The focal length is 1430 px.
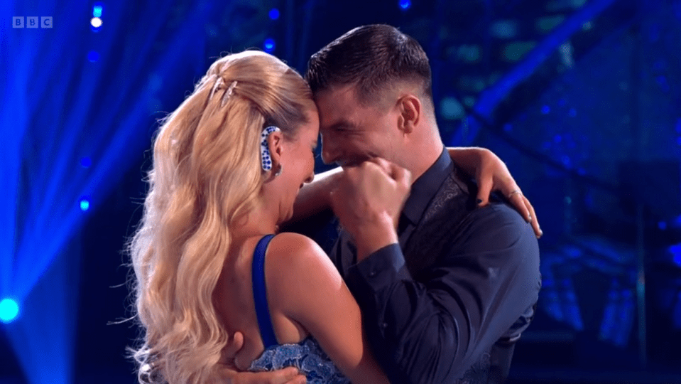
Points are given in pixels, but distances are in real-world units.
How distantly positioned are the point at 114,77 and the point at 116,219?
3.08 feet

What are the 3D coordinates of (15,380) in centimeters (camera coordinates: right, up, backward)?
(-201, -116, -884)

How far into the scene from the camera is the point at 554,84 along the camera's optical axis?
30.6ft

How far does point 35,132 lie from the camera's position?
8.77 m

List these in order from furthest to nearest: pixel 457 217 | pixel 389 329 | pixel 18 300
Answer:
pixel 18 300 > pixel 457 217 > pixel 389 329

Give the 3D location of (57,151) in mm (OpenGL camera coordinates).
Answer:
(-1731, 249, -8742)

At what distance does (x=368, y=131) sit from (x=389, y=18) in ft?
19.2

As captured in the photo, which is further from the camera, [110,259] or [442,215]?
[110,259]

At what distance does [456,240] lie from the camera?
3.05 meters

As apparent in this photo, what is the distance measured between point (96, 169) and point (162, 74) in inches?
28.8

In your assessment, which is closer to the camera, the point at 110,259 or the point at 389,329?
the point at 389,329

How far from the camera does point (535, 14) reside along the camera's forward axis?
9297mm

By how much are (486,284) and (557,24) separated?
21.9ft

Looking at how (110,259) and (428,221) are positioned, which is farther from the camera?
(110,259)

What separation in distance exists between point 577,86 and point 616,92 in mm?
251

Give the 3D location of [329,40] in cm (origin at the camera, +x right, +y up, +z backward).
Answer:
(-7, 96, -914)

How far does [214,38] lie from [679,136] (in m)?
3.03

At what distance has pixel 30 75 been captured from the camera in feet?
28.5

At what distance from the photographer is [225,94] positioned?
2.89 meters

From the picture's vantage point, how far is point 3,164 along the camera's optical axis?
28.3 feet

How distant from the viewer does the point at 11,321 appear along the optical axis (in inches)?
344

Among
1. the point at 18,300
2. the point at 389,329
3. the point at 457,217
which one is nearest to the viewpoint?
the point at 389,329

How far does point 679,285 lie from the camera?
8805 millimetres
